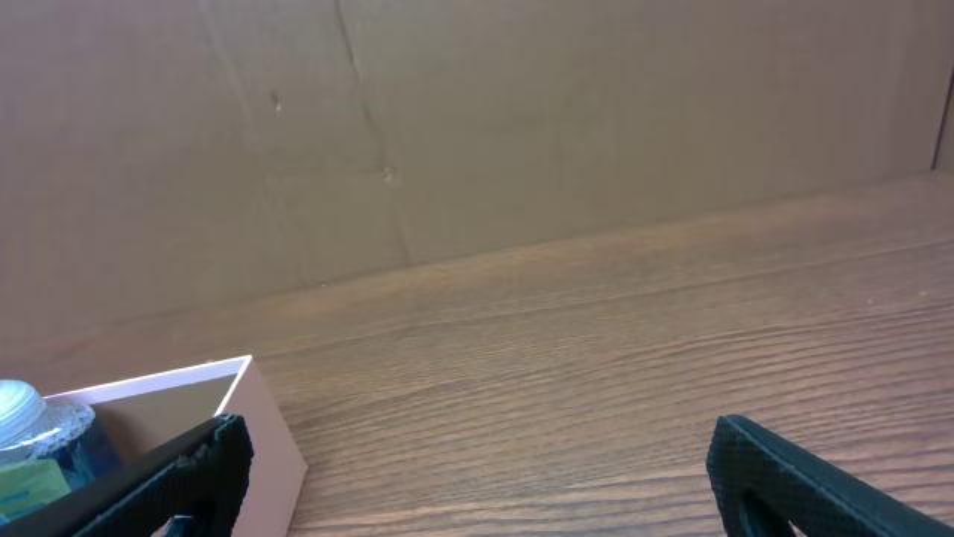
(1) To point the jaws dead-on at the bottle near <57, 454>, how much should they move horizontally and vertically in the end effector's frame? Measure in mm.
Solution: 243 millimeters left, 144 millimeters down
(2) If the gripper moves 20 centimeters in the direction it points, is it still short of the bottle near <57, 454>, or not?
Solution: no
